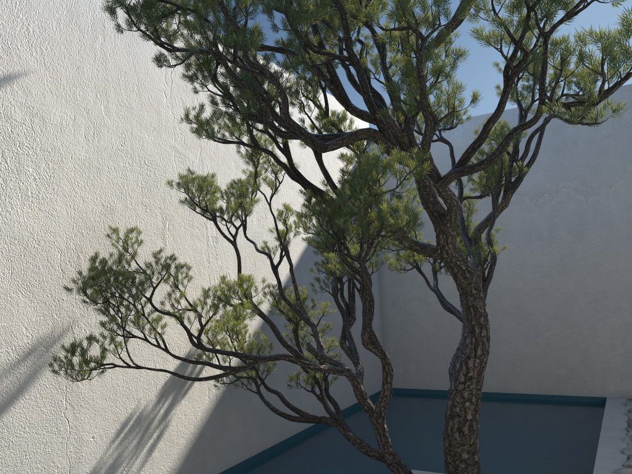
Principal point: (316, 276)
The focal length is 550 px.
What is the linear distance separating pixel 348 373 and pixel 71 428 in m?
1.40

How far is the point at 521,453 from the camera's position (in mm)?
3704

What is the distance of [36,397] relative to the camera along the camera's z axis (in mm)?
2521

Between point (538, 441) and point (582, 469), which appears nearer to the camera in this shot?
point (582, 469)

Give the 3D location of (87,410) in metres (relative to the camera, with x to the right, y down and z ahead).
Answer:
(-1.15, 0.67, 2.75)

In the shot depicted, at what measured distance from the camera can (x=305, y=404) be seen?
4.53 meters

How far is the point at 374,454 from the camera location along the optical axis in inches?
116

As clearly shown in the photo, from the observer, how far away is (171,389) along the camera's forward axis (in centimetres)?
325

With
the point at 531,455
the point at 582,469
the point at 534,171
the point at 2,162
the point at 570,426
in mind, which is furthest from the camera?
the point at 534,171

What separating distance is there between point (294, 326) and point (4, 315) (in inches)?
61.5

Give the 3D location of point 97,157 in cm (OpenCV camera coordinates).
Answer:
(-116, -63, 289)

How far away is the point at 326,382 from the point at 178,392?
90 cm

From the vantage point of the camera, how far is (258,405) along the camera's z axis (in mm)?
3983

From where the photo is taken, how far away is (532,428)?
4.29 m

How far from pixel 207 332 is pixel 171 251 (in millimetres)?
553

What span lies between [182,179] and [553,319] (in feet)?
13.0

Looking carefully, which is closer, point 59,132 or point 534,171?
point 59,132

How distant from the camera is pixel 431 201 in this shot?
2.56 m

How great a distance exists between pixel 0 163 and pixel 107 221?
0.61 m

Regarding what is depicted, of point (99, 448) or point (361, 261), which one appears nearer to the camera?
point (361, 261)

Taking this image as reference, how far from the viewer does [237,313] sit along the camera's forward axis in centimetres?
234

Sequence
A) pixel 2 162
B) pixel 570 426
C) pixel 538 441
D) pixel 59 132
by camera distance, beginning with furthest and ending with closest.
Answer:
pixel 570 426, pixel 538 441, pixel 59 132, pixel 2 162

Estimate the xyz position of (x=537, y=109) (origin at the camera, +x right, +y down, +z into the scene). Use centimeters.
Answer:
(61, -46, 150)
